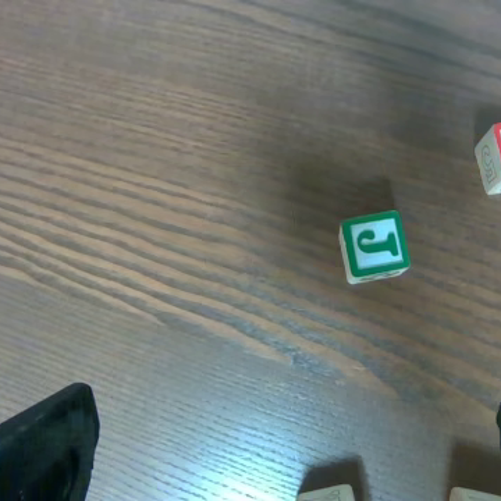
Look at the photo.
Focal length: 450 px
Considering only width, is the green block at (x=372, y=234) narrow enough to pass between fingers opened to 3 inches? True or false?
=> true
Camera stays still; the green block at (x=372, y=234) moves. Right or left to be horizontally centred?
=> left
